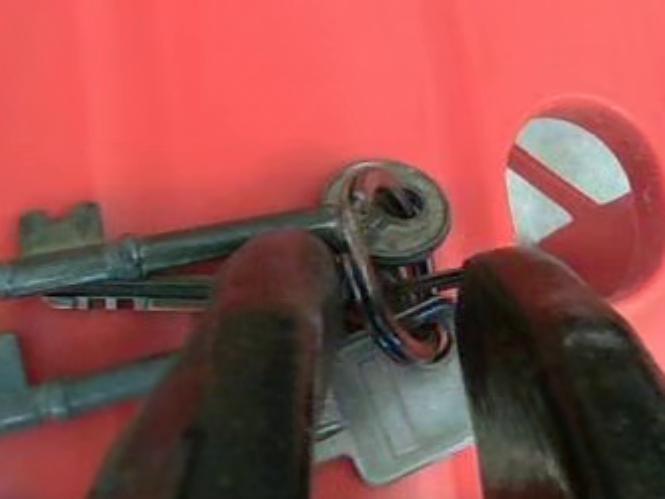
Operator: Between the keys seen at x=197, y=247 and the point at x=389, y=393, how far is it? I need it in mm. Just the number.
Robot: 34
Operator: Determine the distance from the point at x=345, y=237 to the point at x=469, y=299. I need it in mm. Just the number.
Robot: 21
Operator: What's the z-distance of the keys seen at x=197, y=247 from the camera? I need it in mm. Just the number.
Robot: 113
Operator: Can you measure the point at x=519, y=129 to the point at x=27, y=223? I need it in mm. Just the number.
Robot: 79
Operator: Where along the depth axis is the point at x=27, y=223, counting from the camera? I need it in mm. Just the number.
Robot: 114
